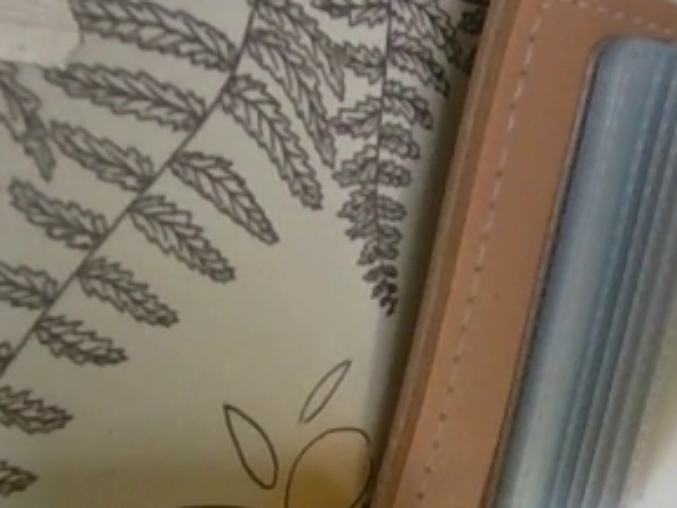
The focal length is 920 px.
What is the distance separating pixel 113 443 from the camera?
6.9 centimetres

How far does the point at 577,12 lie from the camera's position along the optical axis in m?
0.08

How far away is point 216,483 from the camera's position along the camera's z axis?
77mm

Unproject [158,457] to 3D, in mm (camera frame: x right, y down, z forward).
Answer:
(-14, 16, 72)

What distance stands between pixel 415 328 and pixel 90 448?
0.03m

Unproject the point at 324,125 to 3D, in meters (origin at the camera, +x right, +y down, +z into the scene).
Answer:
(-0.001, -0.010, 0.074)

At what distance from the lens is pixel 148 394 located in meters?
0.07

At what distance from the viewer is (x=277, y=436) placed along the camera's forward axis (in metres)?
0.08

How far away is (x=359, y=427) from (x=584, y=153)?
0.03m

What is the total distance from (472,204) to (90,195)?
0.03 meters

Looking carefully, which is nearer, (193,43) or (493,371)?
(193,43)

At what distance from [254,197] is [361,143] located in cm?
1.1

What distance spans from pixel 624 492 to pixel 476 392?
28mm

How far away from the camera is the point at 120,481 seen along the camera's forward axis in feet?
0.23

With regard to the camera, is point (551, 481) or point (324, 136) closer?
point (324, 136)

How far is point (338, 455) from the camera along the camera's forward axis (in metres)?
0.09

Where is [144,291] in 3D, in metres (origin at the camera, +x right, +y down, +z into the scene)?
(-0.014, 0.003, 0.068)

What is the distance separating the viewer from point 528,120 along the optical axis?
8.0 centimetres

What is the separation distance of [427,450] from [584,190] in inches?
1.13

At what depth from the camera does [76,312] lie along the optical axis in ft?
0.21

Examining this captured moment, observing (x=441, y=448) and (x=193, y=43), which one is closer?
(x=193, y=43)
